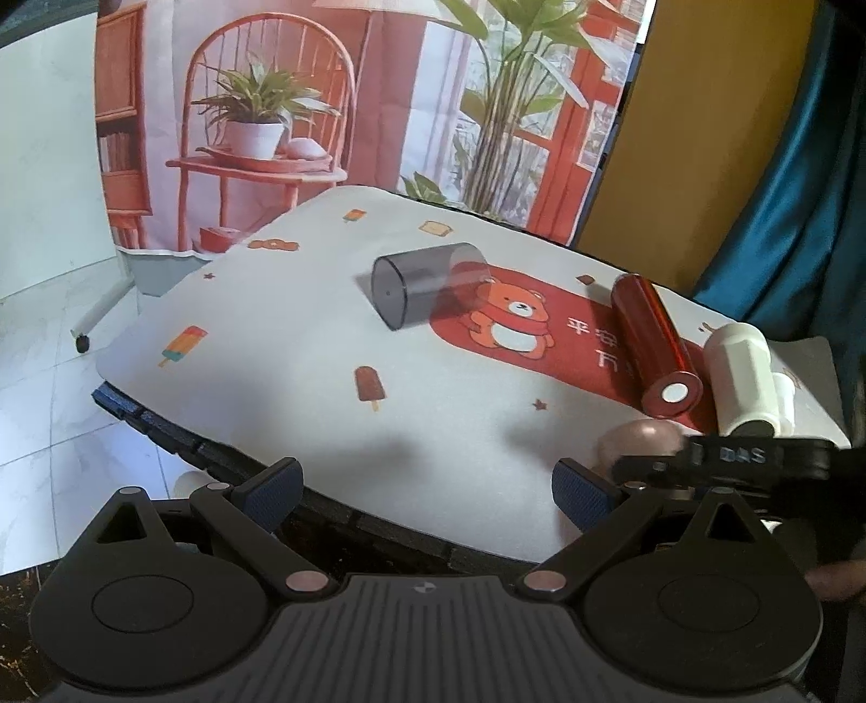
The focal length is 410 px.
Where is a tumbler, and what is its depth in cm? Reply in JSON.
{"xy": [428, 284], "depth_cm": 34.4}
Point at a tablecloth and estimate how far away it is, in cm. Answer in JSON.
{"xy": [303, 379], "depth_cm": 30.3}
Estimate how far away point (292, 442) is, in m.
0.26
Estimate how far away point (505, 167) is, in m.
0.73
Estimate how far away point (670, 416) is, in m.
0.34
